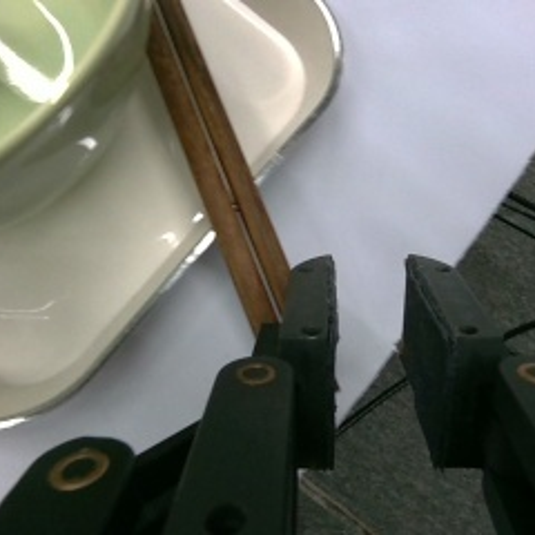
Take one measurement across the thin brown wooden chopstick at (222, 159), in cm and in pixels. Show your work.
Actual span ≈ 1.3 cm
Edges: (192, 172), (242, 152)
Apparent span = √((242 − 192)² + (172 − 152)²) = 54 px
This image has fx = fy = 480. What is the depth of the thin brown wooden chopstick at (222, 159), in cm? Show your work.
Distance from the camera = focal length × actual span ÷ apparent span = 480 × 1.3 ÷ 54 = 11.6 cm
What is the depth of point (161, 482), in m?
0.061
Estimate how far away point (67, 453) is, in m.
0.057
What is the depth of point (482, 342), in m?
0.075
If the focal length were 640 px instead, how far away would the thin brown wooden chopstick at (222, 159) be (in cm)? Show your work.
Distance from the camera = focal length × actual span ÷ apparent span = 640 × 1.3 ÷ 54 = 15.4 cm
